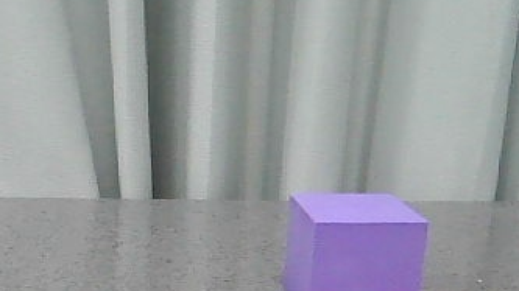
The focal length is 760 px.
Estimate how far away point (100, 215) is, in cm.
60.0
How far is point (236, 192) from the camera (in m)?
0.685
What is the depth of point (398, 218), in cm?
39.8
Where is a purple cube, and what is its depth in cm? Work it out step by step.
Location: (356, 245)
Endpoints: (287, 260), (423, 260)
Apparent span = 423 - 287 = 136 px
Actual span ≈ 7.6 cm
Distance = focal length * actual span / apparent span = 760 * 7.6 / 136 = 42.5 cm
